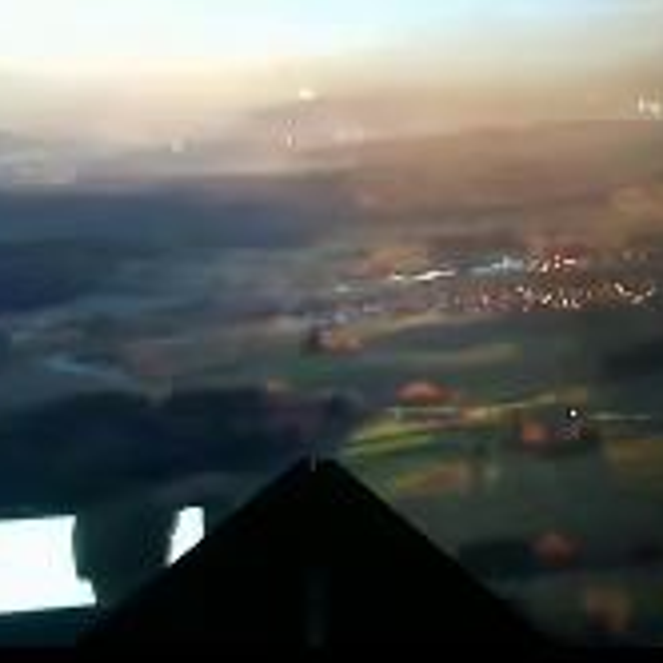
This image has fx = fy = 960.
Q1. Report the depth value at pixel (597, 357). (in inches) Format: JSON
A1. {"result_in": 17.7}

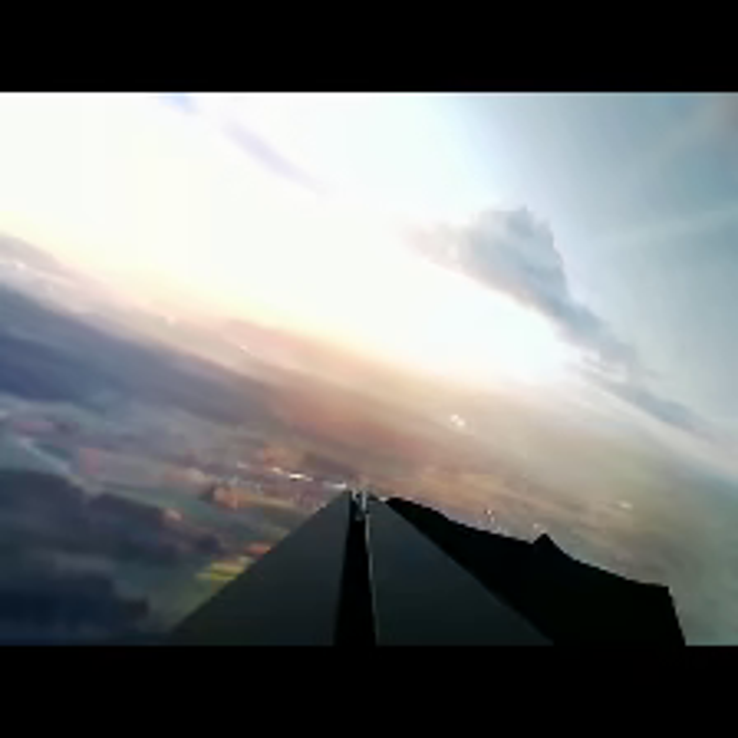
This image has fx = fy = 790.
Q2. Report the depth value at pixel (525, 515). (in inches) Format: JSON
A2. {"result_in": 24.2}

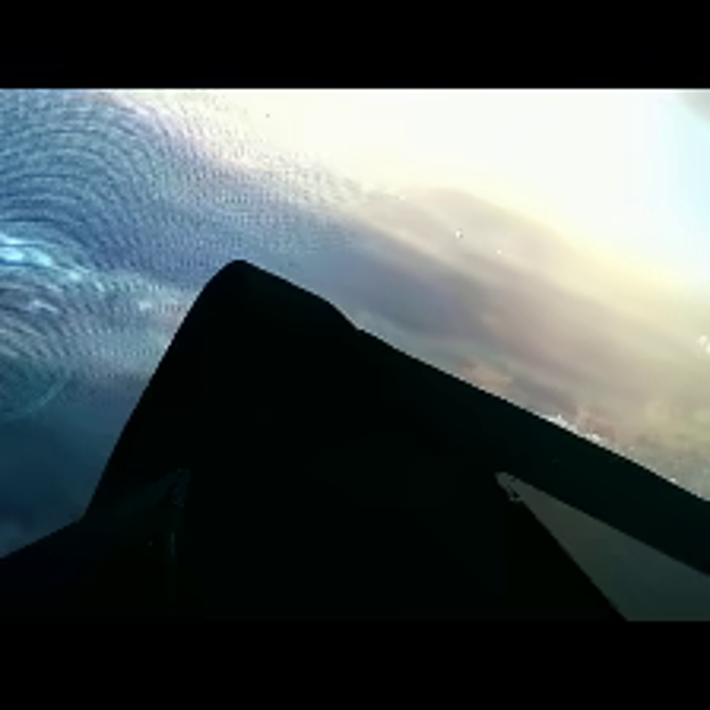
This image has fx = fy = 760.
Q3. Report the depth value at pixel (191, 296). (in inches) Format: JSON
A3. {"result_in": 11.4}

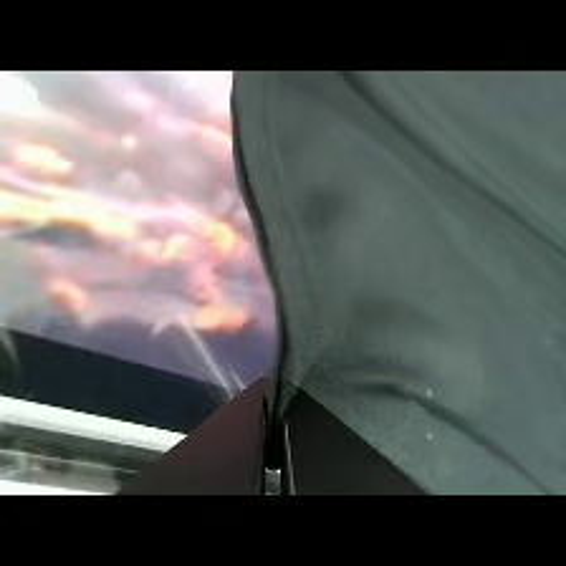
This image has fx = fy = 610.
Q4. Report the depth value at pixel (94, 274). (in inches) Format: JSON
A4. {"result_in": 10.9}

